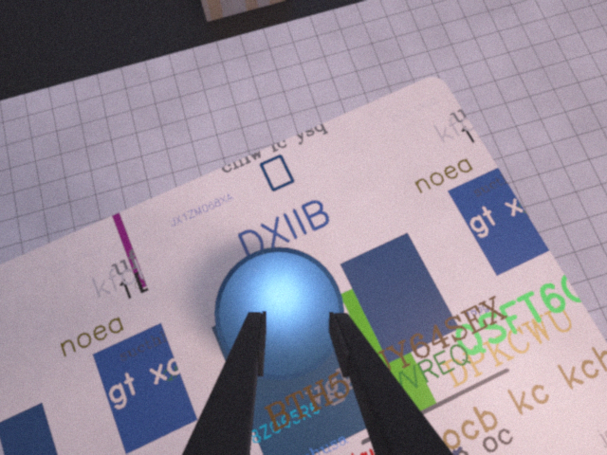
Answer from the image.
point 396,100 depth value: 288 mm.
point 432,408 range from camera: 246 mm.
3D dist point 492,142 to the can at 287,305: 212 mm.
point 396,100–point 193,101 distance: 170 mm.
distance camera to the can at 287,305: 217 mm.
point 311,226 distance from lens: 263 mm.
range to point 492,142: 287 mm.
